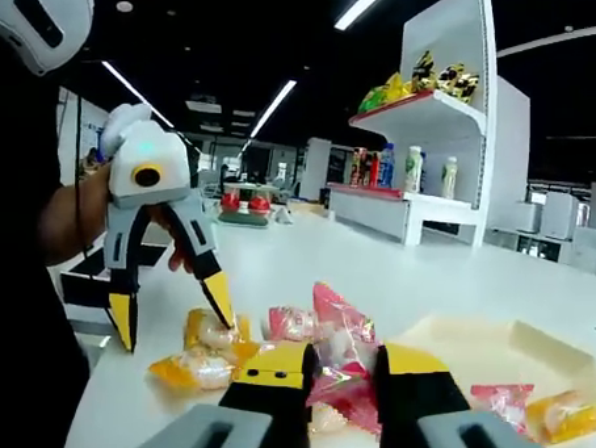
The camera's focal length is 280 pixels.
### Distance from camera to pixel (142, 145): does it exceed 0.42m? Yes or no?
No

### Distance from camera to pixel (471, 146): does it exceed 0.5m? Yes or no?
Yes

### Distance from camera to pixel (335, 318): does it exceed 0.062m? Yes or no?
Yes

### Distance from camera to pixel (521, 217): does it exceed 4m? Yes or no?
No

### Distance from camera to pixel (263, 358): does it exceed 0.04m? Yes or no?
Yes

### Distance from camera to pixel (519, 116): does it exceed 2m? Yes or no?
Yes

